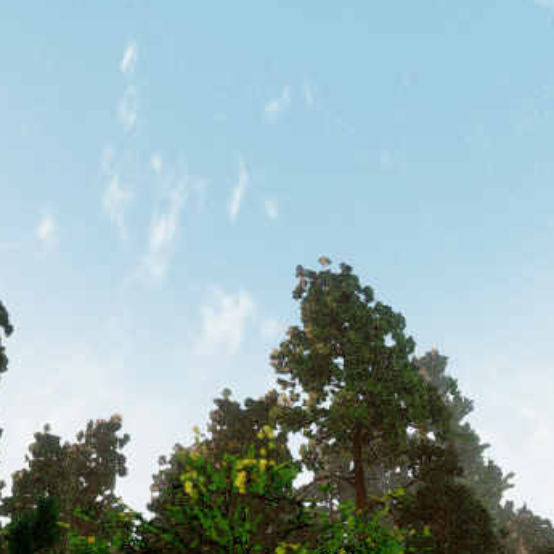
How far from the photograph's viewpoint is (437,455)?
51.9m

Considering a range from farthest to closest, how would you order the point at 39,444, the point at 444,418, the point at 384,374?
the point at 384,374 → the point at 444,418 → the point at 39,444

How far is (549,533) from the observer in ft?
237

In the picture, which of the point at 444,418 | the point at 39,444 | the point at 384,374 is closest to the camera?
the point at 39,444

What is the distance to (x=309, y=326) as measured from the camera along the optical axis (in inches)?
2307

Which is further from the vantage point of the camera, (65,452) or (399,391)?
(399,391)

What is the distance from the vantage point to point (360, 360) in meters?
51.7

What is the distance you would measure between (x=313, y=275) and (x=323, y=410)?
19659 mm

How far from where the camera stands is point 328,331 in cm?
5715

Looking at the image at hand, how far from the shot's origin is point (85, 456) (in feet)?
172

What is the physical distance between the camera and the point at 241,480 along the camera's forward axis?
14014mm

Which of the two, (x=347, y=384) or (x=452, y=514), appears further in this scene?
(x=347, y=384)

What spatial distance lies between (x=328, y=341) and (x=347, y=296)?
23.5 feet

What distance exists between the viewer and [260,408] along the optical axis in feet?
197

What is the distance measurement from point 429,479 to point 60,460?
34323mm

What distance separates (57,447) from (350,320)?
33.0 metres

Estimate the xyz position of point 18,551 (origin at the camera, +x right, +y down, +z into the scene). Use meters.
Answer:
(-11.29, 12.05, 21.20)

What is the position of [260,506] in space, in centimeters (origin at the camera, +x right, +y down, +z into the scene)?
(-179, 2449, 5292)

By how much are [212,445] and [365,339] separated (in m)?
20.4

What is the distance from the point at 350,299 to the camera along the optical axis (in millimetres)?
62640

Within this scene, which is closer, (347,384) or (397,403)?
(397,403)

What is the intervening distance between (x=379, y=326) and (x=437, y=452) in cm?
1447

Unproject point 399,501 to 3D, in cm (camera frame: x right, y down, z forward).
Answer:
(1174, 2207, 4936)
